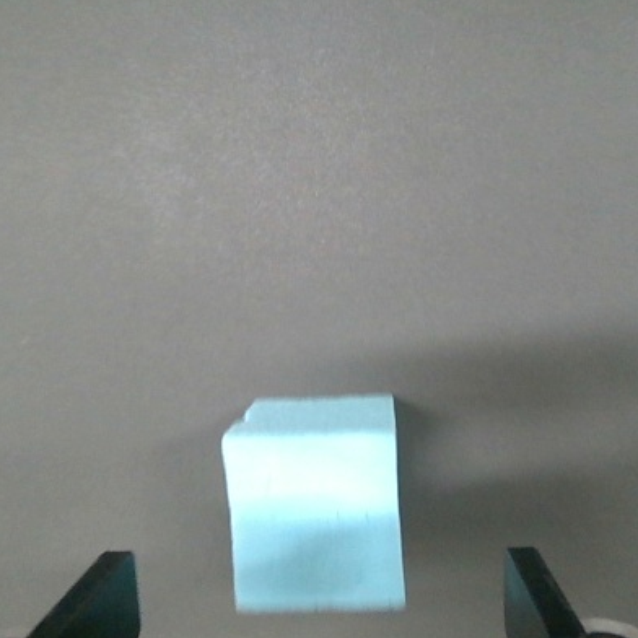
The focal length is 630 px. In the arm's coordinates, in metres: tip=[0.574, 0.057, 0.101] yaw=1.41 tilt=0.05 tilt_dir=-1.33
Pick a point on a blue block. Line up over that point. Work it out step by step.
Blue block: at (310, 463)
Where the gripper would land: (337, 530)
Error right in the picture ≈ -0.008 m
Error up in the picture ≈ 0.022 m
Picture right, in the arm's axes = (cos(yaw), sin(yaw)) = (cos(1.41), sin(1.41)) = (0.160, 0.987)
Picture up, in the arm's axes = (-sin(yaw), cos(yaw)) = (-0.987, 0.160)
Move = error right · picture right + error up · picture up = -0.008 · (0.160, 0.987) + 0.022 · (-0.987, 0.160) = (-0.023, -0.004) m
Target = tip + move = (0.574, 0.057) + (-0.023, -0.004) = (0.551, 0.053) m
Distance to move = √((-0.023)² + (-0.004)²) = 0.023 m
Lined up before the move (within 0.02 m)? 0.023 ≥ 0.02, so no
